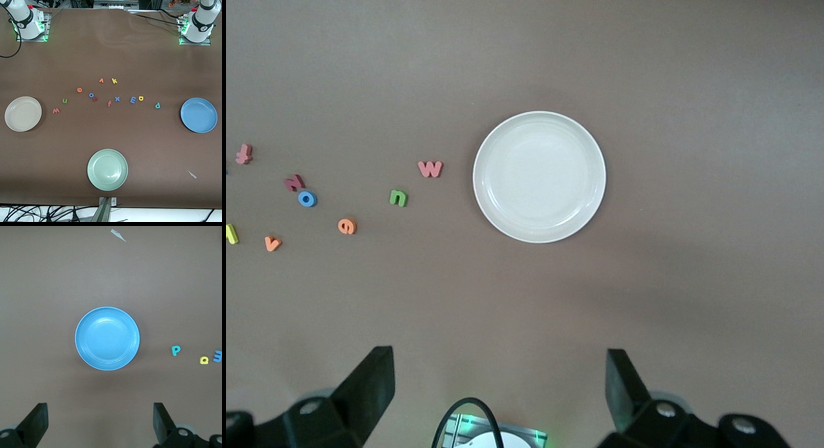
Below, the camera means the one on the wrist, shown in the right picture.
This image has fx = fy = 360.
Relative to the camera, the beige plate at (540,179) sits at a depth of 56 centimeters.
The sideways and vertical offset from the gripper's axis to the beige plate at (540,179) is 3 centimeters to the right and 9 centimeters up.
